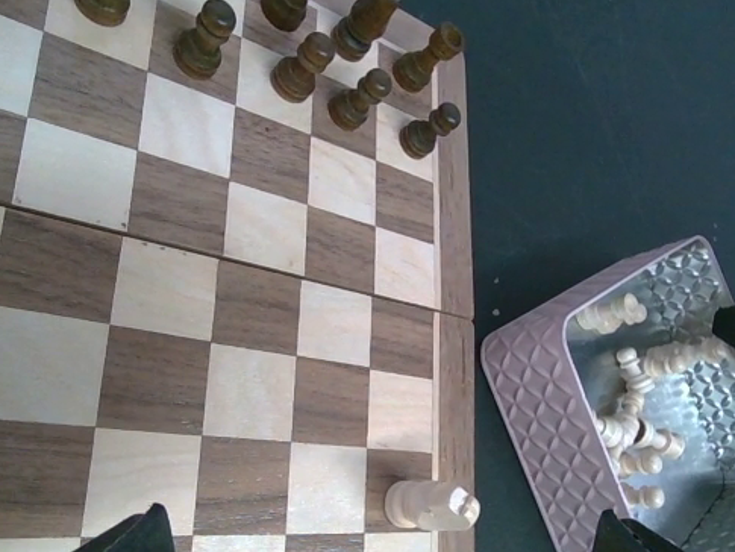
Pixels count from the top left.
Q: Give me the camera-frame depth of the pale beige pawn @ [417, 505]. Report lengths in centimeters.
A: Approx. 20.1 cm
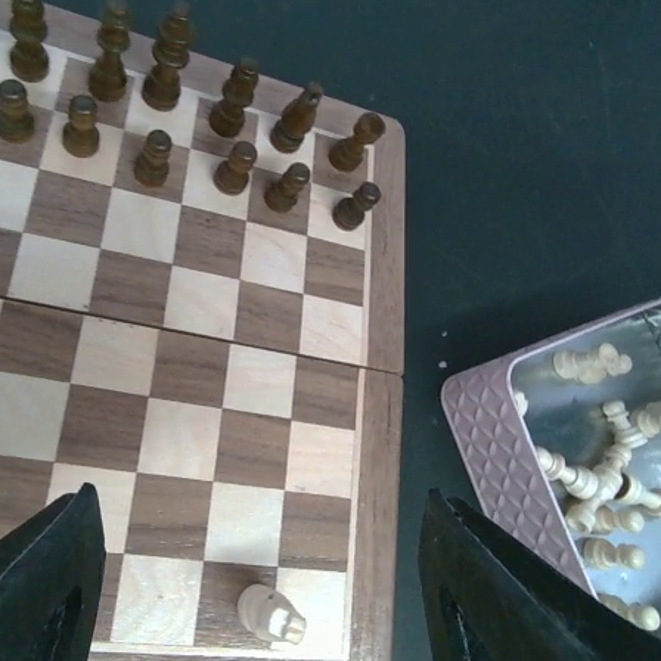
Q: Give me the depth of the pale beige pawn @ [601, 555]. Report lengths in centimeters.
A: Approx. 29.7 cm
